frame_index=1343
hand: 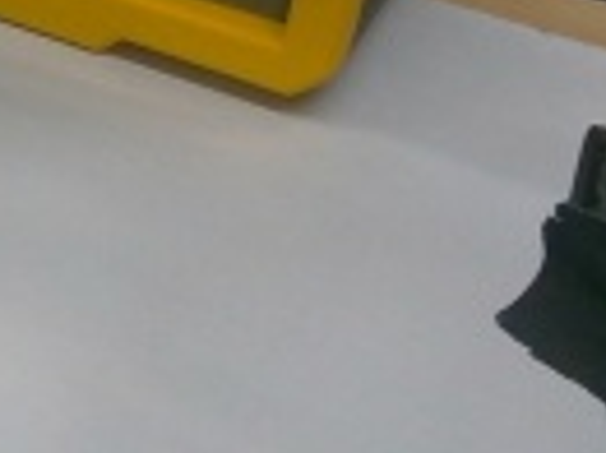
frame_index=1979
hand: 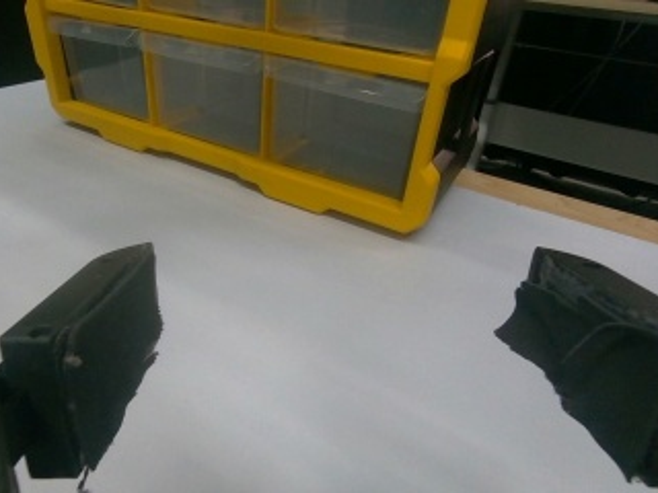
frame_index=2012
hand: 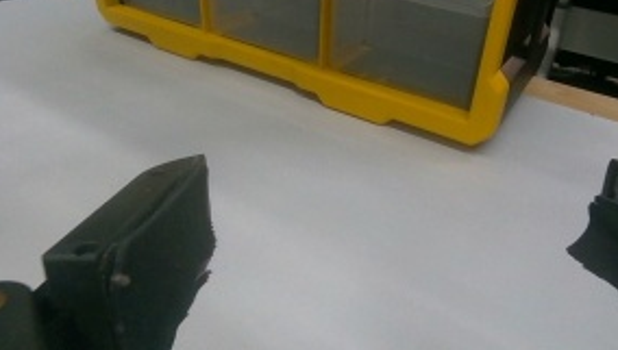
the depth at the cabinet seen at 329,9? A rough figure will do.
33 centimeters, roughly.
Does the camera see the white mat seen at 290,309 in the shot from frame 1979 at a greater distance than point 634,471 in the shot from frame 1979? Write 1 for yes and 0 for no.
1
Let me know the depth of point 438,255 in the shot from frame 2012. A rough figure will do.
Looks like 23 centimeters.
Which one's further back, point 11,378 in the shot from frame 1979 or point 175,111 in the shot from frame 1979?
Point 175,111 in the shot from frame 1979 lies farther out.
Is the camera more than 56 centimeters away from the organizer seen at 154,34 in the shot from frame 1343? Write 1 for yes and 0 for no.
0
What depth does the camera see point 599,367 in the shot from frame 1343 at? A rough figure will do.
Around 9 centimeters.
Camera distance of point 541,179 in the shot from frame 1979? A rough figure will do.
Roughly 165 centimeters.
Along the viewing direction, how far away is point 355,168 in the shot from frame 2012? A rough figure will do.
It's about 29 centimeters away.
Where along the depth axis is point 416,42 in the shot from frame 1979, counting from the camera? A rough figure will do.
27 centimeters.
